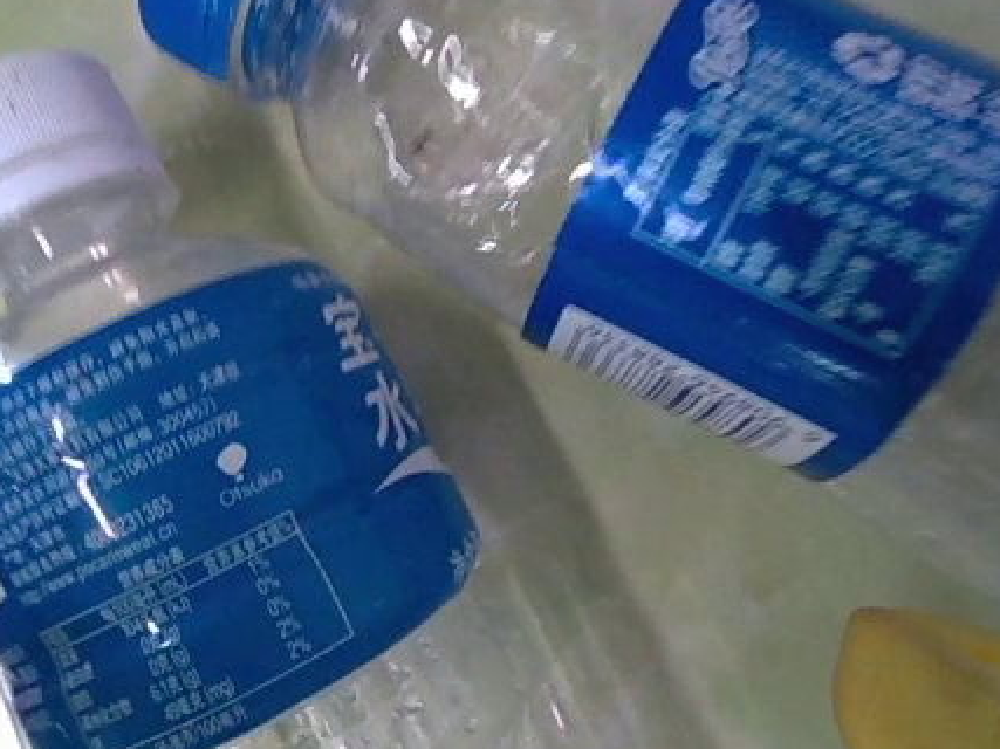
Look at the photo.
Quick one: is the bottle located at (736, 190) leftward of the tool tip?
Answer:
Nope.
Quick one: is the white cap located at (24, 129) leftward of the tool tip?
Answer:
Yep.
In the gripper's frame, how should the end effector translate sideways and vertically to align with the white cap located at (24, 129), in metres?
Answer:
Left: 0.048 metres and up: 0.043 metres.
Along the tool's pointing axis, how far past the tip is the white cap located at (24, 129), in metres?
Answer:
About 0.049 metres.
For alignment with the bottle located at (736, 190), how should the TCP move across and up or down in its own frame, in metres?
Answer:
Right: 0.036 metres and up: 0.044 metres.
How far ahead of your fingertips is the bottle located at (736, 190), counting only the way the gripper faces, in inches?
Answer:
About 0.9 inches.
